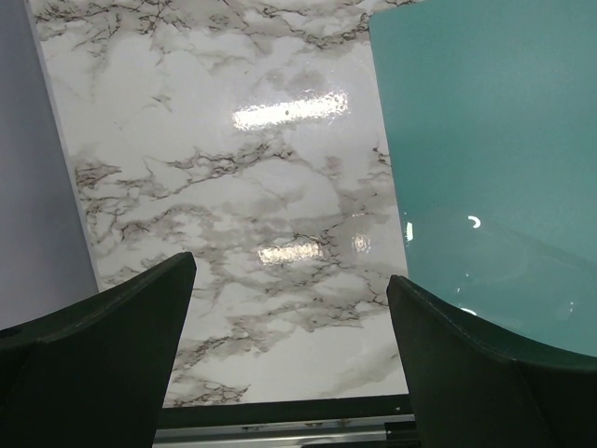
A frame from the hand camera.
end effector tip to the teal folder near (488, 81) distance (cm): 22.3
